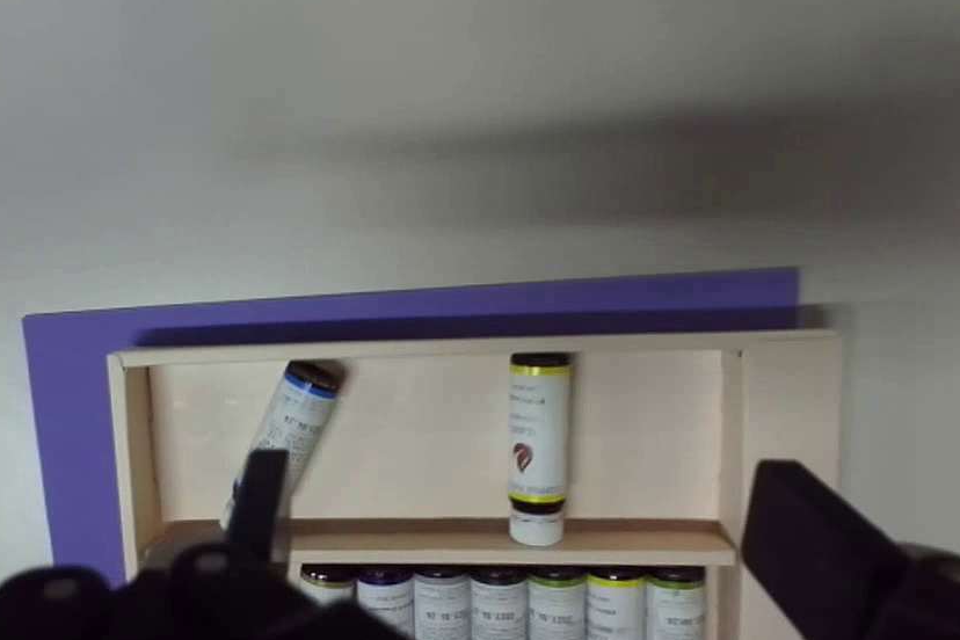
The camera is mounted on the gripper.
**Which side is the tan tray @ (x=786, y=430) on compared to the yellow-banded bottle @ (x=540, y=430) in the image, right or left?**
right

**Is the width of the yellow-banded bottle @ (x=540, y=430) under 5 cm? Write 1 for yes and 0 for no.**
1

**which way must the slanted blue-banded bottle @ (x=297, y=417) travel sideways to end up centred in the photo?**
right

